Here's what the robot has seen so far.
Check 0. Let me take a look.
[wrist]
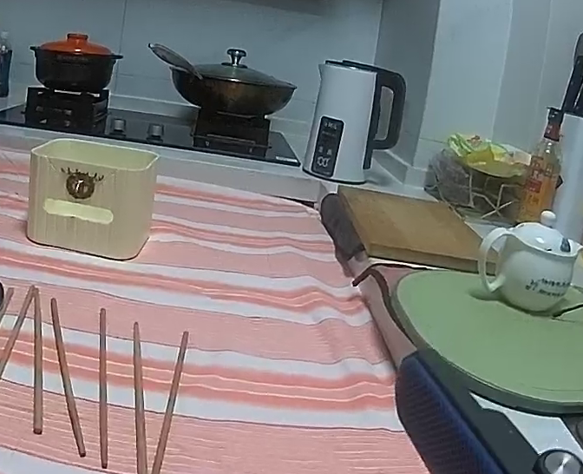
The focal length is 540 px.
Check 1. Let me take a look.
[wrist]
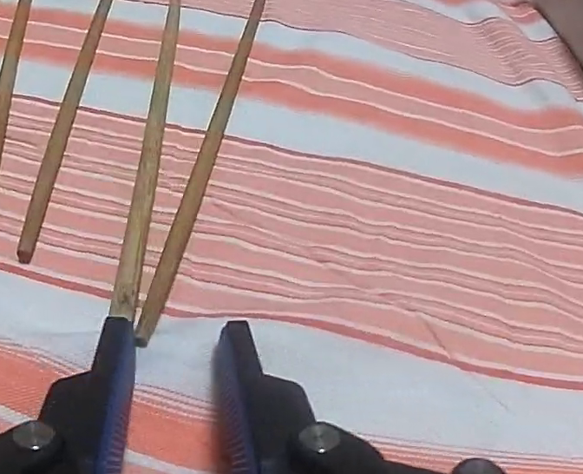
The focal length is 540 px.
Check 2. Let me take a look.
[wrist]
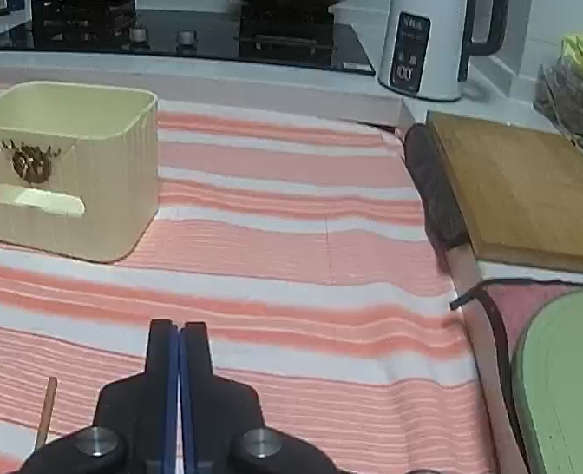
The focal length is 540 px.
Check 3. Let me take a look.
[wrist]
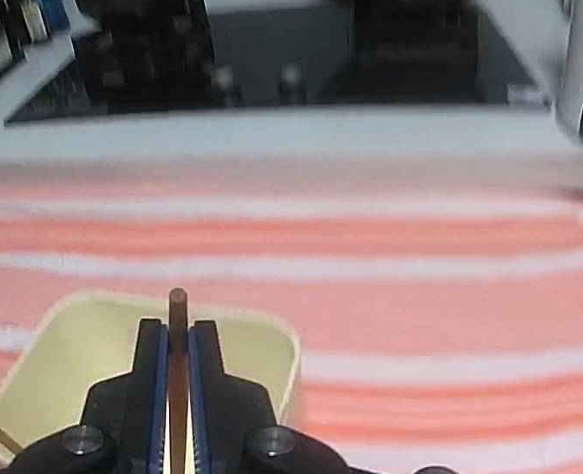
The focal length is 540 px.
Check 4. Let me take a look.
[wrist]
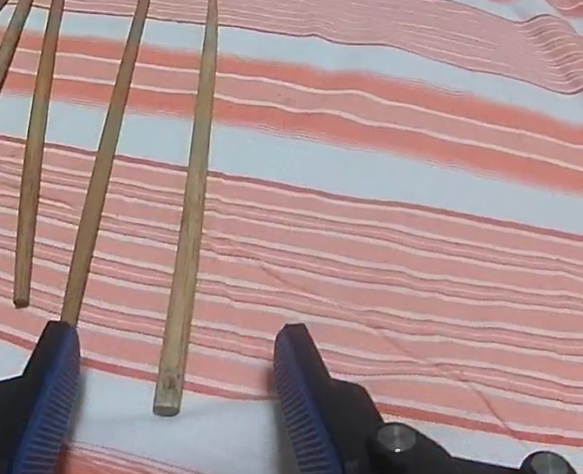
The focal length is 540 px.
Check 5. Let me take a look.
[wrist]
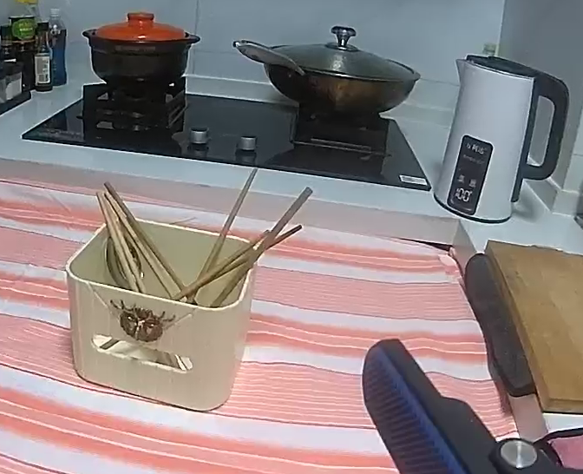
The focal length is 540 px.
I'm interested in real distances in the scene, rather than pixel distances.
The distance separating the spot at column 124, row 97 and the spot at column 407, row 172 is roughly 58.5 centimeters.
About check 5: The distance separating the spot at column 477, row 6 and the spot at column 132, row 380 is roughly 119.3 centimeters.
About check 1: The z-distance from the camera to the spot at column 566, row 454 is 13.0 centimeters.
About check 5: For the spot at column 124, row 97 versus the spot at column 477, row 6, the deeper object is the spot at column 477, row 6.
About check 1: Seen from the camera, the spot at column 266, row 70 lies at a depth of 23.3 centimeters.
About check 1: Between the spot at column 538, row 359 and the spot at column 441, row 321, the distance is 3.6 centimeters.
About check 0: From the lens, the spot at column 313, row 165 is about 110.6 centimeters away.
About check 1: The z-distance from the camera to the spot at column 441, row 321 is 15.5 centimeters.
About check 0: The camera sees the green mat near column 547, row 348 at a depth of 50.3 centimeters.
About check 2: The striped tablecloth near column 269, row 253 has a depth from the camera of 50.7 centimeters.
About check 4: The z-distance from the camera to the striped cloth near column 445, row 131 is 22.0 centimeters.
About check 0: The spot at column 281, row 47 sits 155.4 centimeters from the camera.
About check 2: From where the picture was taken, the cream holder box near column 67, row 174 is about 41.7 centimeters away.
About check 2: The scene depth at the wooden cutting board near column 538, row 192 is 51.4 centimeters.
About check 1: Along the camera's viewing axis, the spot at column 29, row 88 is 18.9 centimeters out.
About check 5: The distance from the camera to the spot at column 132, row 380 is 47.8 centimeters.
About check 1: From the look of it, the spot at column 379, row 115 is 22.7 centimeters from the camera.
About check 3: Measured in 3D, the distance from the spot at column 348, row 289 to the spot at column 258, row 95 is 30.8 centimeters.
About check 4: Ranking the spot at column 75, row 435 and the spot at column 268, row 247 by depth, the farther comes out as the spot at column 268, row 247.
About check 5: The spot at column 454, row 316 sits 67.1 centimeters from the camera.
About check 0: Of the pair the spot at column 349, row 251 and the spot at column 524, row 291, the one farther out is the spot at column 349, row 251.
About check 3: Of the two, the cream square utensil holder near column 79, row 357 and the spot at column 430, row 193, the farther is the spot at column 430, row 193.
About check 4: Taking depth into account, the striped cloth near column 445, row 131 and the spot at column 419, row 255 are 7.3 centimeters apart.
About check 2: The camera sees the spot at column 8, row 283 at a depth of 41.7 centimeters.
